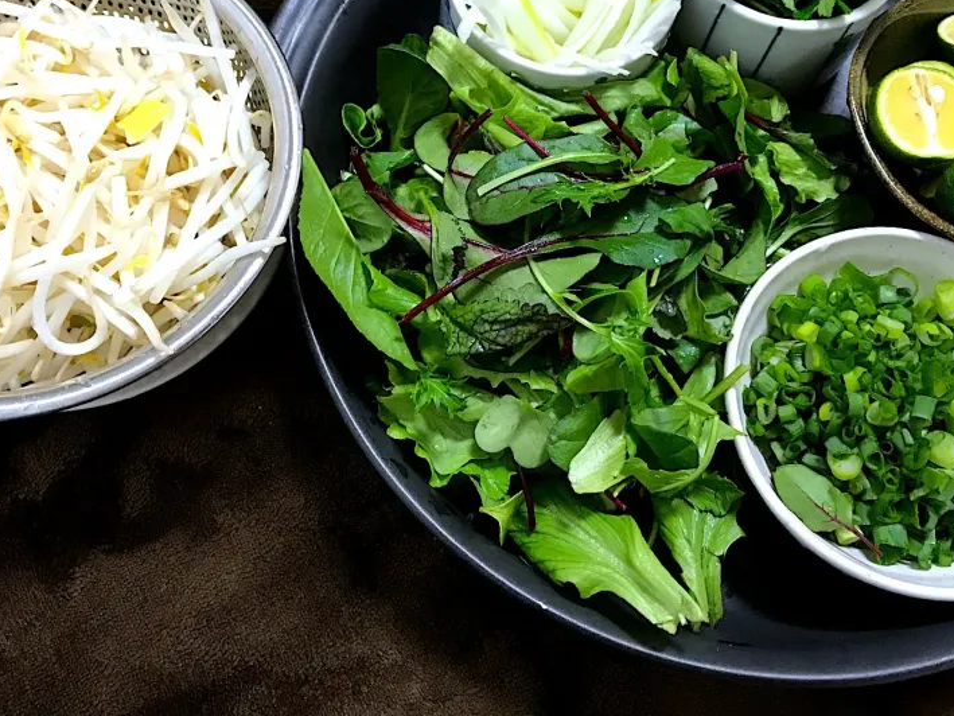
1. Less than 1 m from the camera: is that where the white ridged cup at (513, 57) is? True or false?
true
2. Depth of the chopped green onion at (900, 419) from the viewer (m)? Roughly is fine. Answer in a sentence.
The camera is 0.48 m from the chopped green onion at (900, 419).
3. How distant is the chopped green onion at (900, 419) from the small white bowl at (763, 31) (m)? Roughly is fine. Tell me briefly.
approx 0.14 m
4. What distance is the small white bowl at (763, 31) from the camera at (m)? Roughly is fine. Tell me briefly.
Estimated at 0.49 m.
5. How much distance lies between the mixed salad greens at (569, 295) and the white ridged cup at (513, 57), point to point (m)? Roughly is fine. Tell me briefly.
About 0.08 m apart.
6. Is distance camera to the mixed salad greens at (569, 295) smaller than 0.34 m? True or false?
false
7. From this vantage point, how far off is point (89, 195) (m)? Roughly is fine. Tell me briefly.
0.49 m from the camera.
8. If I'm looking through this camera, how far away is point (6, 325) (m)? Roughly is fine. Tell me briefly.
Around 0.49 m.
